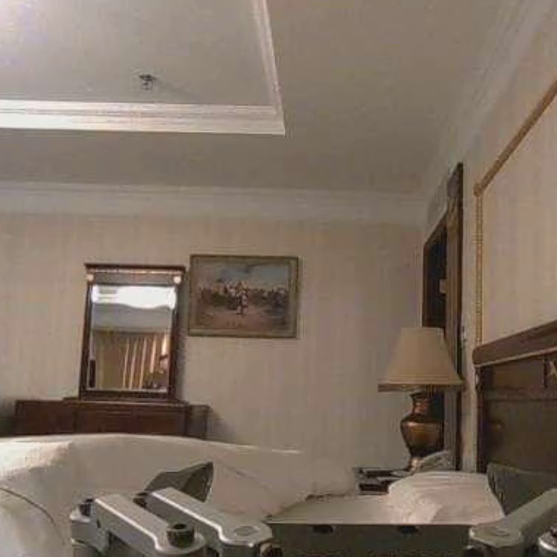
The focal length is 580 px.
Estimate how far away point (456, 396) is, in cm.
299.7
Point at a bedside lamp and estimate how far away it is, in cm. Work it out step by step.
Position in the image: (421, 371)
Opposite edges: (400, 332), (440, 438)
Size in pixels = √((440 - 400)² + (438 - 332)²) = 113 px
Physical size ≈ 55.2 cm
Distance = focal length · physical size / size in pixels = 580 · 55.2 / 113 = 283.3 cm
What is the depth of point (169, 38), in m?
2.644
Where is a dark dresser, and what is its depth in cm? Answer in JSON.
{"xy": [38, 418], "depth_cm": 359.7}
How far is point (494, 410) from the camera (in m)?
2.177
